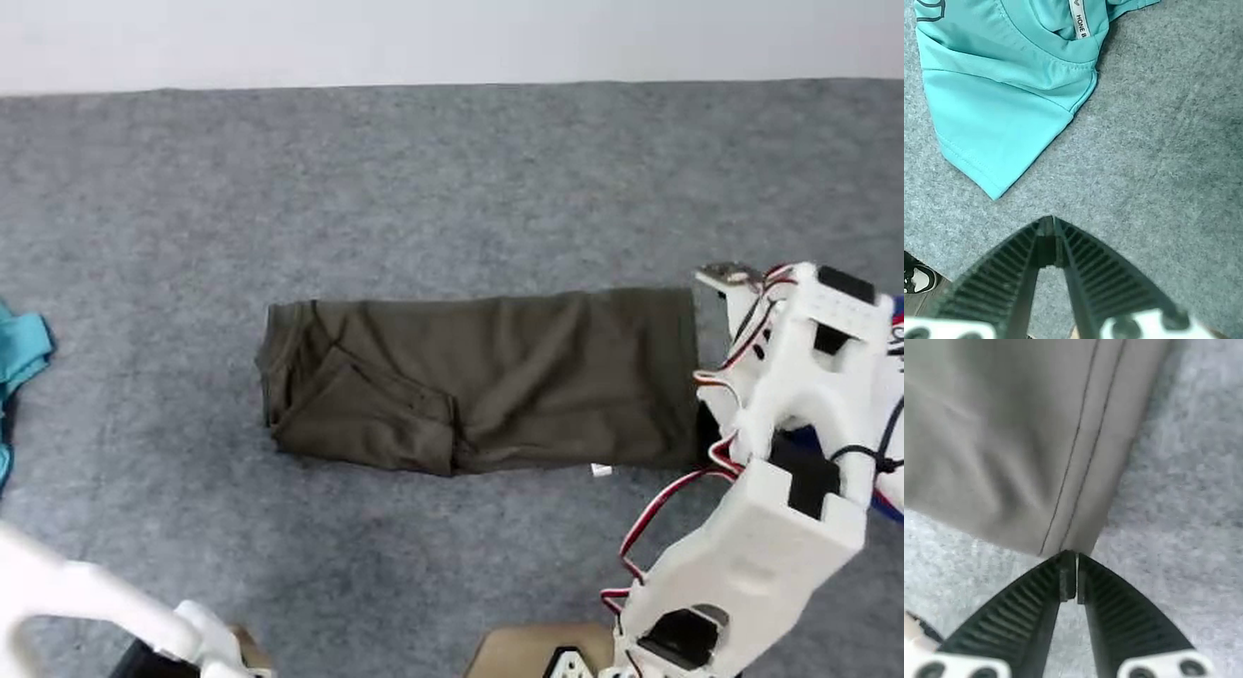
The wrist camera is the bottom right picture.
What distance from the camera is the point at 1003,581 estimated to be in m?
0.173

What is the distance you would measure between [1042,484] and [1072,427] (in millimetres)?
27

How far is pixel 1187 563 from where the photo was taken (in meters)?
0.138

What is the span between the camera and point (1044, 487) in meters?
0.128

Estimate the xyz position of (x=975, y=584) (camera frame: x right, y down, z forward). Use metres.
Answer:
(-0.053, 0.041, 0.178)

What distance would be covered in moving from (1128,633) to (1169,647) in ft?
0.039

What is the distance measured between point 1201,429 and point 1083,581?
2.72 inches

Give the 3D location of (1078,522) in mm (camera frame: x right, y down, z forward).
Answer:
(2, 6, 132)

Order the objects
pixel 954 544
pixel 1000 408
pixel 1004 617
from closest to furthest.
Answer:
pixel 1004 617 → pixel 1000 408 → pixel 954 544

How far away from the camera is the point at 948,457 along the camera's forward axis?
13.4 cm

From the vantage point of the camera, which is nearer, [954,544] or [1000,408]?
[1000,408]

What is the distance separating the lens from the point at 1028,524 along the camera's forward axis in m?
0.140

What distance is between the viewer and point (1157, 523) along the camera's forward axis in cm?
12.9

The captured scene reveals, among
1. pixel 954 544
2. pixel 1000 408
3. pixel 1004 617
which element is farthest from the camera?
pixel 954 544

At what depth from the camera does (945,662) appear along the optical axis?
0.242ft

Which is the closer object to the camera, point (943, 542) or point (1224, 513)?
point (1224, 513)

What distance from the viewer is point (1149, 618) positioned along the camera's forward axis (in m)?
0.093

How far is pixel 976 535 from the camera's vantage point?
0.150 meters

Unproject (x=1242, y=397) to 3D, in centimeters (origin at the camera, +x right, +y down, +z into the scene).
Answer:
(5.1, -3.4, 9.4)

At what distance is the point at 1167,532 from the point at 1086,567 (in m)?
0.037

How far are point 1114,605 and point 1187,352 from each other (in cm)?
7.9

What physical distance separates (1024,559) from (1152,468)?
77mm
